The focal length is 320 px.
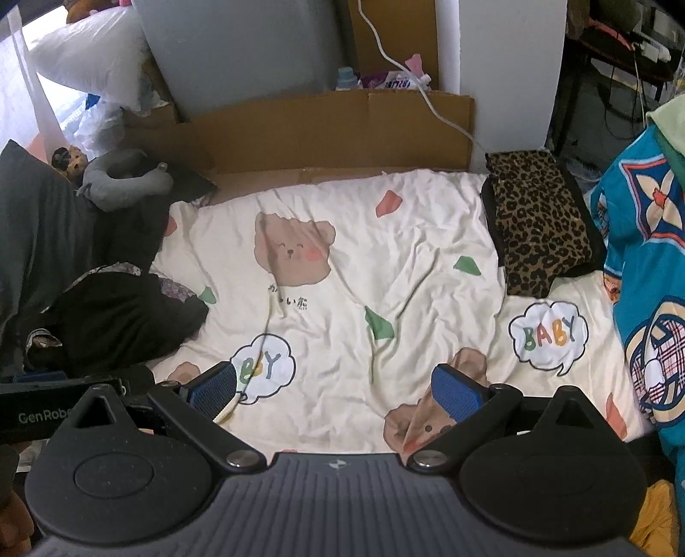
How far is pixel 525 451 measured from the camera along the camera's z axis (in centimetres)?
5.5

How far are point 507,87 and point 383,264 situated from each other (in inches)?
19.05

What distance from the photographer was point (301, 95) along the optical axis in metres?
0.665

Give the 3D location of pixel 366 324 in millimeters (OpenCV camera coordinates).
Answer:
(31, 49, 544)

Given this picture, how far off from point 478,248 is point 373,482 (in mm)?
601

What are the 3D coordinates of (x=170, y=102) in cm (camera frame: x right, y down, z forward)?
(-49.7, -54.1, 66.9)

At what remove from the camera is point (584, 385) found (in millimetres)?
418

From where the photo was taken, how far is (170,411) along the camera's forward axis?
72 mm

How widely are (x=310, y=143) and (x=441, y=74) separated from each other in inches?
16.80

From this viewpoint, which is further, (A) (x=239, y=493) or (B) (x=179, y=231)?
(B) (x=179, y=231)

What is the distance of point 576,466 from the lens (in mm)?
46

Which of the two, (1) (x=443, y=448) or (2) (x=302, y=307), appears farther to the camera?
(2) (x=302, y=307)

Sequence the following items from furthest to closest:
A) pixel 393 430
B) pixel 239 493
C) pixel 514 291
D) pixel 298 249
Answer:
pixel 298 249
pixel 514 291
pixel 393 430
pixel 239 493

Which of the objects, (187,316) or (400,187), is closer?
(187,316)

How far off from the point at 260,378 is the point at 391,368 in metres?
0.224

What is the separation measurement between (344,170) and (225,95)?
1.262 feet

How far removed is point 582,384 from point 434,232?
41.0 centimetres

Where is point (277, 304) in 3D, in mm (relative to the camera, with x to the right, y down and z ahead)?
(-133, 15, 590)

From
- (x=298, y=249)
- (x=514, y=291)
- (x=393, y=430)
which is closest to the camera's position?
(x=393, y=430)

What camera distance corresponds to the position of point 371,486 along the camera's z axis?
0.051 metres

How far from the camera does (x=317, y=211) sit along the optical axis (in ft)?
2.305

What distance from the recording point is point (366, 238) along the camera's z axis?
644 mm

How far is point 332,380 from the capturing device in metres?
0.508
